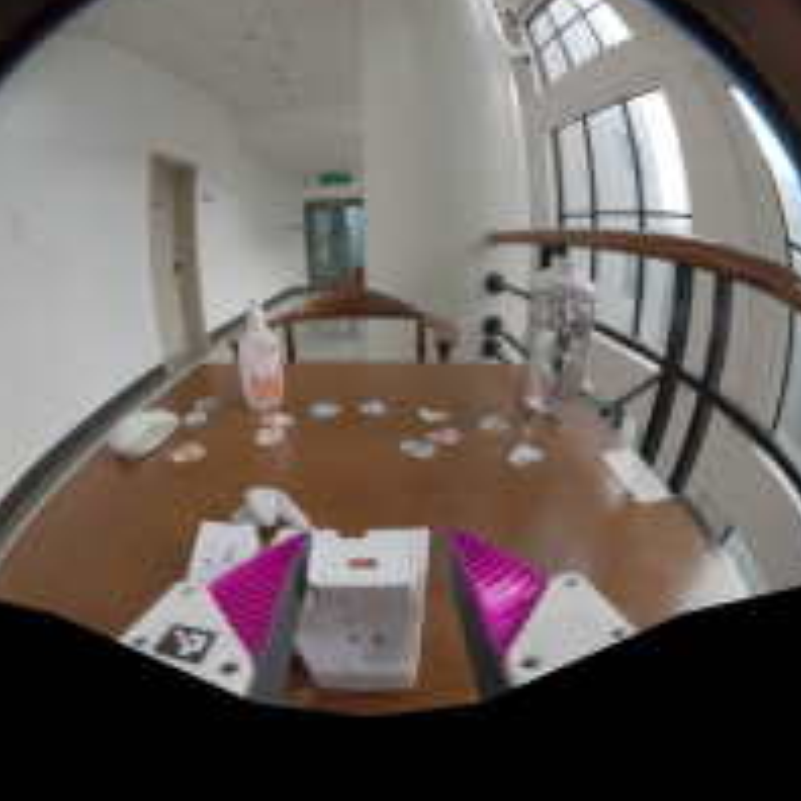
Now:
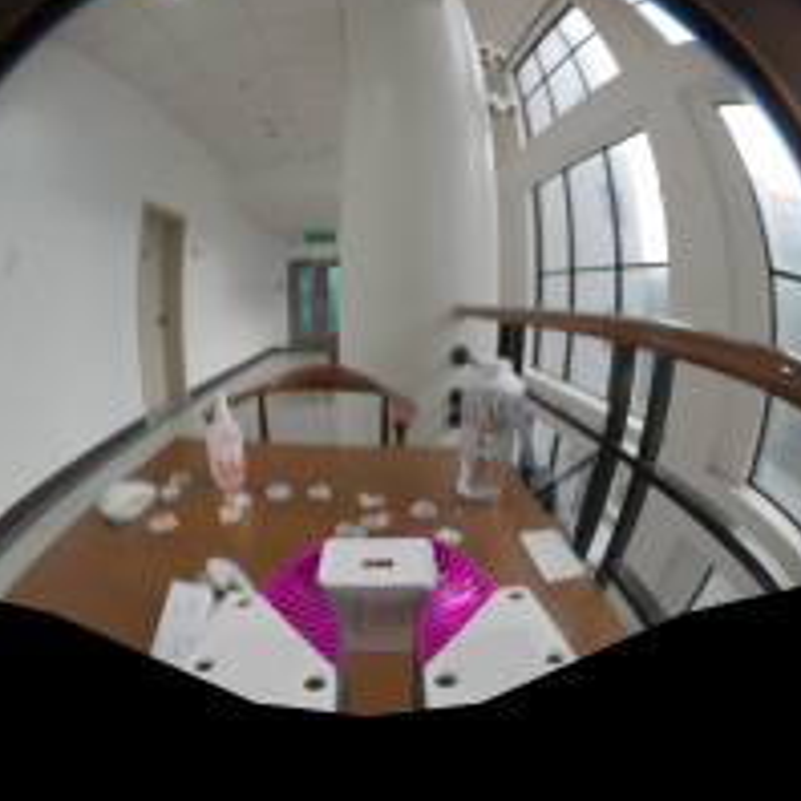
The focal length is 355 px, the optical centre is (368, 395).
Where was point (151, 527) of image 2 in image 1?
[174, 459]
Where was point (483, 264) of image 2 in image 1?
[514, 194]
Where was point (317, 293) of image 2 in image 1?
[335, 233]
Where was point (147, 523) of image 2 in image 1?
[169, 455]
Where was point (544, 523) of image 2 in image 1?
[620, 444]
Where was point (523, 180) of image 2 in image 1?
[542, 123]
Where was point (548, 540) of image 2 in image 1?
[629, 461]
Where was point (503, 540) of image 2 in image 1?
[586, 458]
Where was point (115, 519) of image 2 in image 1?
[129, 454]
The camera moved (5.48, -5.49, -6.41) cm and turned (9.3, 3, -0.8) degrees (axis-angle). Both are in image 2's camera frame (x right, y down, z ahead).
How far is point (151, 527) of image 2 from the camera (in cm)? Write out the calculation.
In image 1: (174, 459)
Lens distortion: too large to triangulate
Estimated depth ≈ 39.5 cm
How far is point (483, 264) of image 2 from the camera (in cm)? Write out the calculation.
In image 1: (514, 194)
Lens distortion: too large to triangulate
Estimated depth ≈ 154.4 cm
